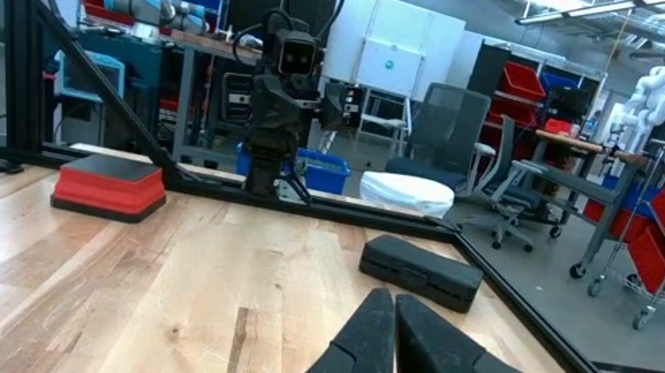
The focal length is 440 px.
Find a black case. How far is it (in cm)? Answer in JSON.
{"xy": [400, 264], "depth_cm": 57.3}
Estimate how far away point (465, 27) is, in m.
4.81
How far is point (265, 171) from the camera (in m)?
0.73
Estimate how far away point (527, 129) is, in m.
4.00
